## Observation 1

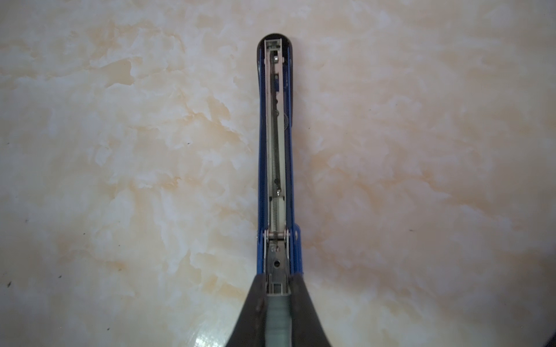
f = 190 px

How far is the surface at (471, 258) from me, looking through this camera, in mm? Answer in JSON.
{"result_mm": 134}
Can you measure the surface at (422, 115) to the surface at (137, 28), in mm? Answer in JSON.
{"result_mm": 283}
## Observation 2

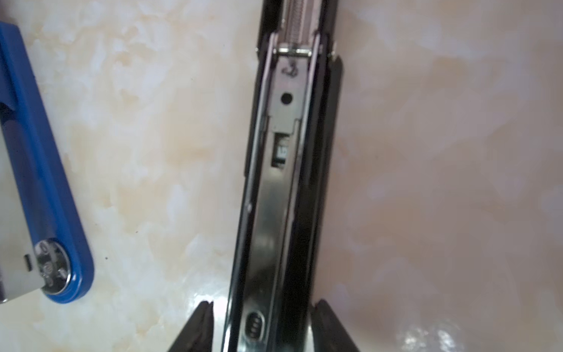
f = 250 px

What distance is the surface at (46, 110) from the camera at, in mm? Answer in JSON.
{"result_mm": 135}
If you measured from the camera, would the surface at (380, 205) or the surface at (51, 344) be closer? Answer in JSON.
{"result": "surface at (380, 205)"}
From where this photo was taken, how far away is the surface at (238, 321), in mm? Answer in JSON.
{"result_mm": 87}
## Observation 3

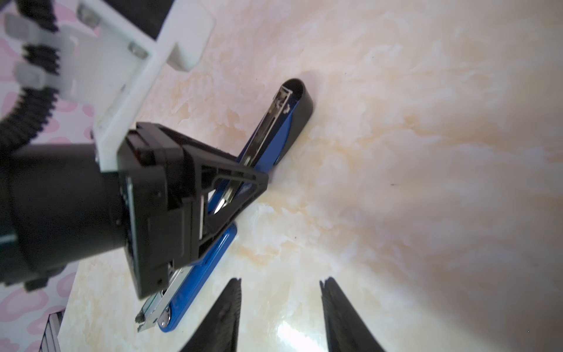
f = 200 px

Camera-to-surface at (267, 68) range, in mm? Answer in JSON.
{"result_mm": 213}
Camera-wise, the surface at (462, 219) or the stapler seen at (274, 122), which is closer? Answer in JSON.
{"result": "surface at (462, 219)"}
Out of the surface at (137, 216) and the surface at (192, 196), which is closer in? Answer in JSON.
{"result": "surface at (137, 216)"}
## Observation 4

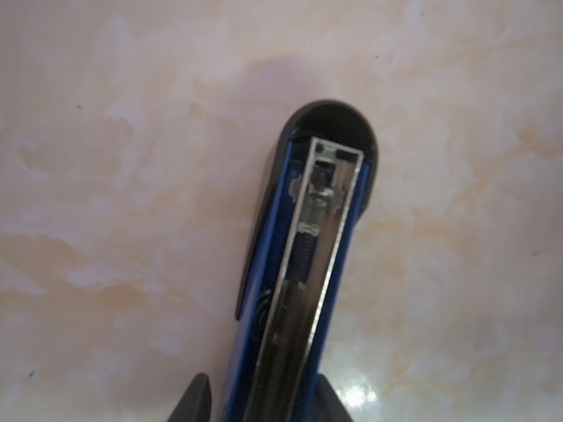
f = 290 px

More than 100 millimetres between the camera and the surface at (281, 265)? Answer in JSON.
{"result": false}
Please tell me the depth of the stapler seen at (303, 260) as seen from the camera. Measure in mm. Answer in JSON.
{"result_mm": 76}
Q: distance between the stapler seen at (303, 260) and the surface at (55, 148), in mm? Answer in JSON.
{"result_mm": 86}
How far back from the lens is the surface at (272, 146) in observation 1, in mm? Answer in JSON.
{"result_mm": 138}
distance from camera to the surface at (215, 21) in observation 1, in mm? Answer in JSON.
{"result_mm": 194}
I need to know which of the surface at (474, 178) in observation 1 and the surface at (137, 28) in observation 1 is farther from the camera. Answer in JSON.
{"result": "surface at (137, 28) in observation 1"}
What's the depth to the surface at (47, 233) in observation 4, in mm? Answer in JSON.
{"result_mm": 89}
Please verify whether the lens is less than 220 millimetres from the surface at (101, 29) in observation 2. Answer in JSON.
{"result": true}
